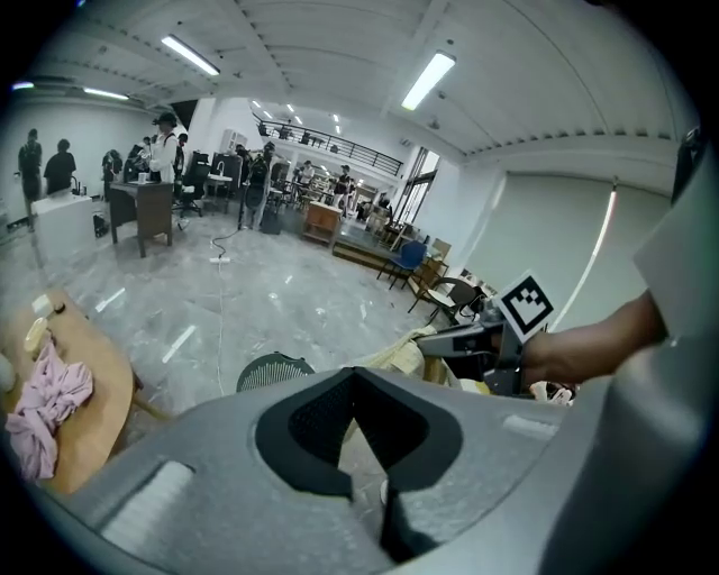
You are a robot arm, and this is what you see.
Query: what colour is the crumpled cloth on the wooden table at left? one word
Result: Pink
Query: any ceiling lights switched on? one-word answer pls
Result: Yes
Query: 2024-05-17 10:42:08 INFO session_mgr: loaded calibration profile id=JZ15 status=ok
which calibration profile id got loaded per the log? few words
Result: Profile JZ15
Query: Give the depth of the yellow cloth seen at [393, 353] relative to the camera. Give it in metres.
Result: approx. 0.23 m
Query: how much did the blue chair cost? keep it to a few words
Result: Can't tell from a photo
